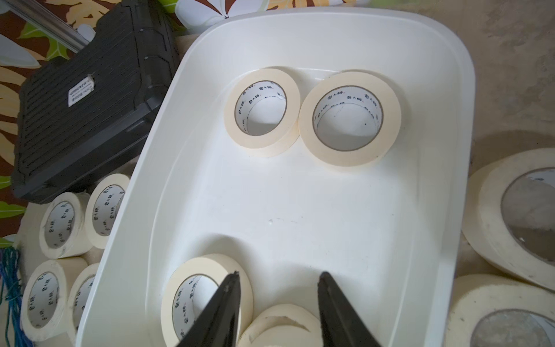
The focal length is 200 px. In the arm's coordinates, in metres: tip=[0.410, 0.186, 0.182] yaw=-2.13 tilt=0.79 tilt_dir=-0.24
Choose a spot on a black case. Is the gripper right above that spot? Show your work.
Black case: pixel (76, 142)
Where the gripper would land: (316, 252)
Error right in the image: about -0.381 m
Error up in the image: about 0.154 m
Image right, in the arm's axes = (cos(yaw), sin(yaw)) = (cos(-2.13), sin(-2.13)) = (-0.531, -0.848)
Image up, in the arm's axes = (-sin(yaw), cos(yaw)) = (0.848, -0.531)
Move = error right * image right + error up * image up = -0.381 * (-0.531, -0.848) + 0.154 * (0.848, -0.531) = (0.333, 0.241) m
Target = tip + move = (0.410, 0.186) + (0.333, 0.241) = (0.743, 0.427) m
Length of the move = sqrt(0.333^2 + 0.241^2) = 0.411 m
Lined up (within 0.02 m)? 0.411 >= 0.02, so no
